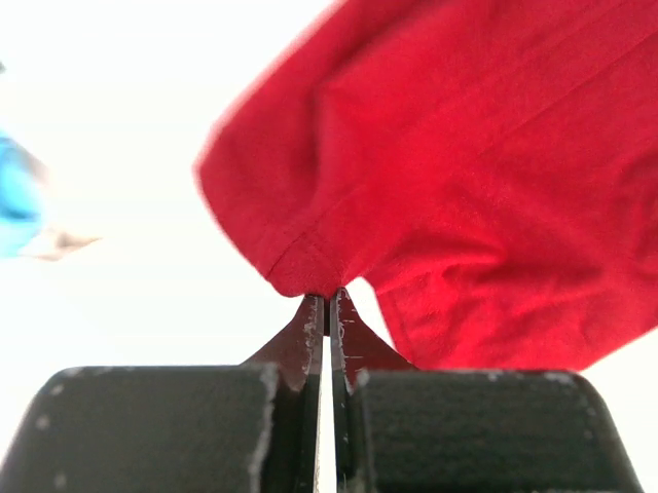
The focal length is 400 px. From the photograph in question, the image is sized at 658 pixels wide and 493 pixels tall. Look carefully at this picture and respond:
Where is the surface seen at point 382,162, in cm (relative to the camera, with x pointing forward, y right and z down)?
(20.8, 2.6, -4.2)

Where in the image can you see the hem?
[309,271]

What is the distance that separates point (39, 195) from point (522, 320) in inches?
11.83

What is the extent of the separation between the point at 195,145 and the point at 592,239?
0.784ft

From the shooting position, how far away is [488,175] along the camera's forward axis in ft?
0.731

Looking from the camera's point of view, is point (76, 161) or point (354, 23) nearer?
point (354, 23)

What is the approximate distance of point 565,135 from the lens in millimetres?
215

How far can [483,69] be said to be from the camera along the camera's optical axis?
208 mm

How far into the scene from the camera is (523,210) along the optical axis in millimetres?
221

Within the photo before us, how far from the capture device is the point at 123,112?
0.261 meters

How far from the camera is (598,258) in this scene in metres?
0.216

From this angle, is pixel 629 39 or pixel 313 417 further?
pixel 629 39

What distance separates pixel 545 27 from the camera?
0.202 meters

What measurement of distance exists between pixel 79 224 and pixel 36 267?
40 mm

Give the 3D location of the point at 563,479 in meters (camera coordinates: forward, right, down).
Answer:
(0.030, 0.017, 0.018)

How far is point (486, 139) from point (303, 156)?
0.331ft

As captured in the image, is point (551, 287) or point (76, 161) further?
point (76, 161)

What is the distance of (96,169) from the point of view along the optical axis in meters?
0.275
